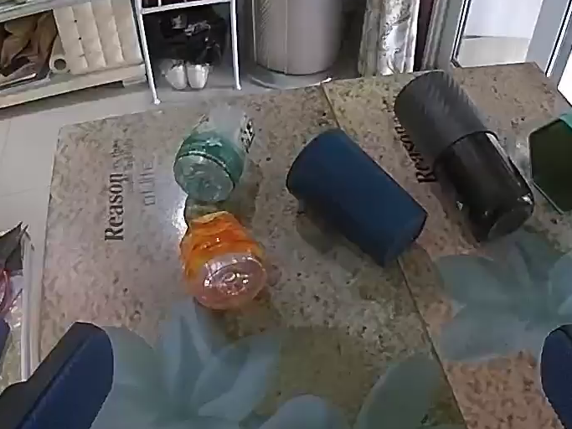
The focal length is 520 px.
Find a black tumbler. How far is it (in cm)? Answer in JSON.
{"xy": [445, 129], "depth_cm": 47.5}
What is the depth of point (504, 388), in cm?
37.1
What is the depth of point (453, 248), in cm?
46.3
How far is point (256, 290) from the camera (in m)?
0.401
